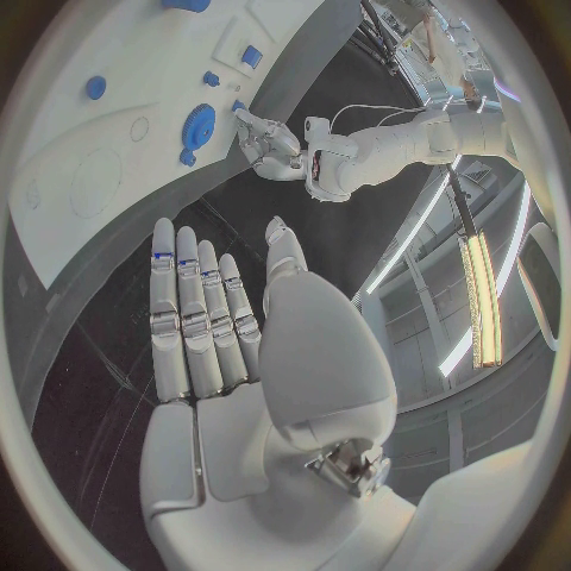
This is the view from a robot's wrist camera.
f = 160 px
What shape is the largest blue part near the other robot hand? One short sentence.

It is round with a toothed edge.

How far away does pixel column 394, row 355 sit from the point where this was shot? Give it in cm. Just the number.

201.4

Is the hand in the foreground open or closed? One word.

Open

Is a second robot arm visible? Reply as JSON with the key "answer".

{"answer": "yes"}

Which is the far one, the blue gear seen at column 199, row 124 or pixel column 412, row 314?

pixel column 412, row 314

